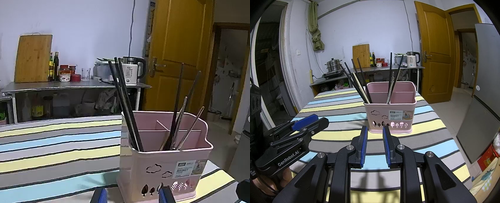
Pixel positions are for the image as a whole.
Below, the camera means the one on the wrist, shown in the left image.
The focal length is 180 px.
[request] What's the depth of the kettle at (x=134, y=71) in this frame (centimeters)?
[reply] 146.7
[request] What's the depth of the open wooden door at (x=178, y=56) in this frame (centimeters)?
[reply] 176.0
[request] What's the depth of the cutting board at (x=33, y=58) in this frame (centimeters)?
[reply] 145.0
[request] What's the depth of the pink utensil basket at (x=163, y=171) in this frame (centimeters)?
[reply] 25.8
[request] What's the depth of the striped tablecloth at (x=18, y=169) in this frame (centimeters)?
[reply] 32.9
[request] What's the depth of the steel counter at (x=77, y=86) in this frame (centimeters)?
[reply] 130.3
